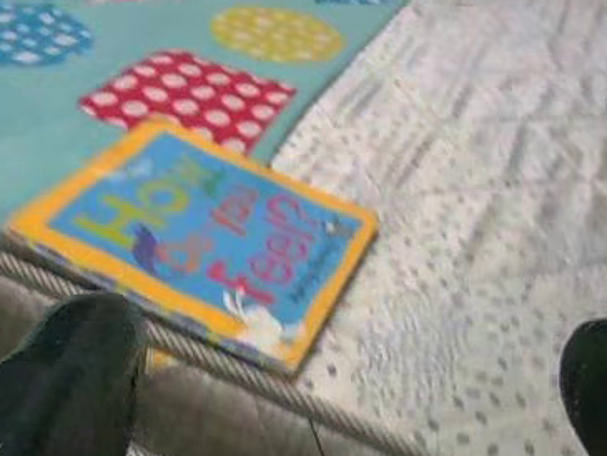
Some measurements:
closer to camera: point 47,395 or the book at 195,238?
point 47,395
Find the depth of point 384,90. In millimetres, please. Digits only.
653
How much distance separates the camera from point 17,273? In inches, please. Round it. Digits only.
15
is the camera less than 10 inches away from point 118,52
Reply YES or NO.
NO.
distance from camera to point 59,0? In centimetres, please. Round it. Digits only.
67
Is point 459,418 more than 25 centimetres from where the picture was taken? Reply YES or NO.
YES.
